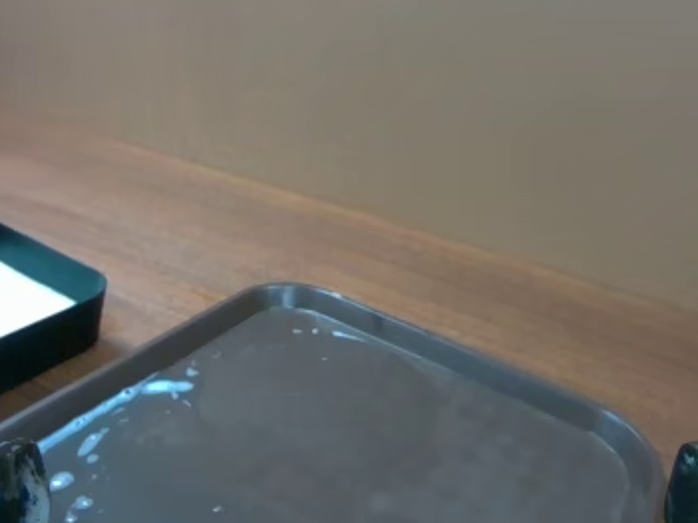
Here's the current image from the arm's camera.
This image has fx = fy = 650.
> Give the depth of pixel x=347, y=341 relative to the camera.
(a) 995 mm (b) 465 mm (c) 217 mm
b
> Estimate depth: pixel x=386, y=432.
(a) 84 mm (b) 180 mm (c) 384 mm (d) 39 mm
c
> Tell me how far into the scene pixel x=307, y=233 sits, measured from the camera.
(a) 256 mm (b) 401 mm (c) 630 mm (d) 990 mm
c
> dist pixel x=217, y=412 to pixel x=347, y=341?
(a) 116 mm (b) 56 mm
a
